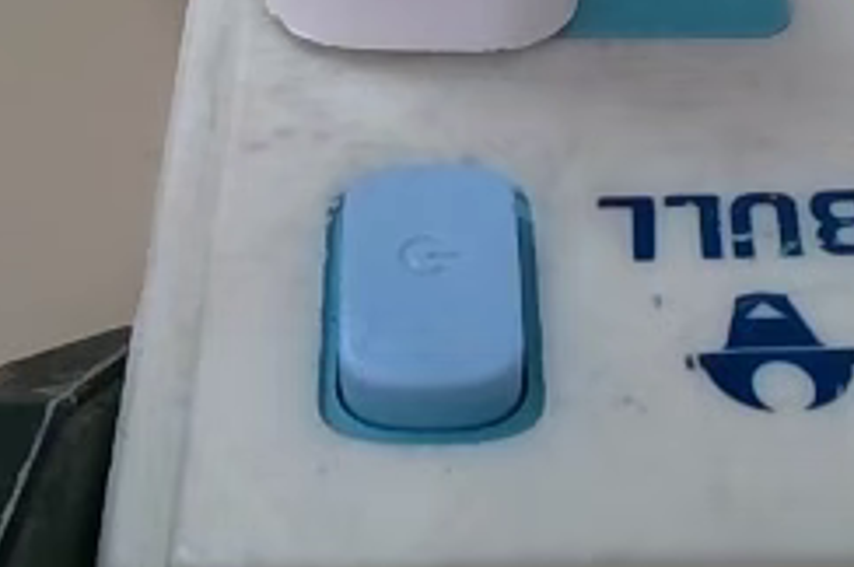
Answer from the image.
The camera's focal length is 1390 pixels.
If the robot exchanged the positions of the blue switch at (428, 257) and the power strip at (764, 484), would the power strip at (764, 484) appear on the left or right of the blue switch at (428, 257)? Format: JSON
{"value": "left"}
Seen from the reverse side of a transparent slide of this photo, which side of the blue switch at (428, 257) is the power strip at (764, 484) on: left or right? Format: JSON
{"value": "left"}
